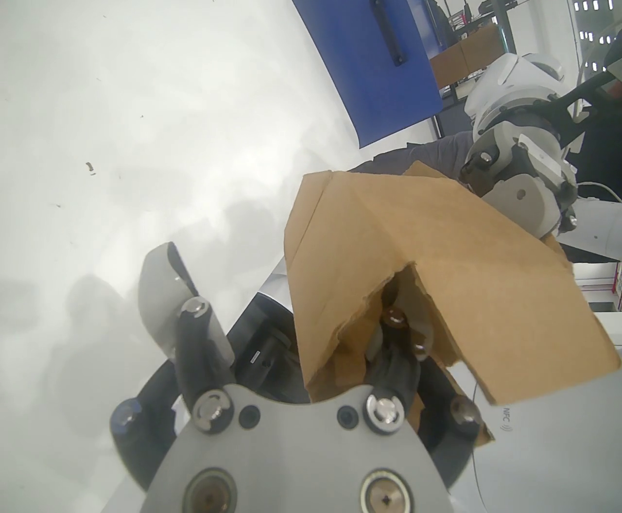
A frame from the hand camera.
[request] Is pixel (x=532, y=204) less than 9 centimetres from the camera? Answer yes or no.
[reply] no
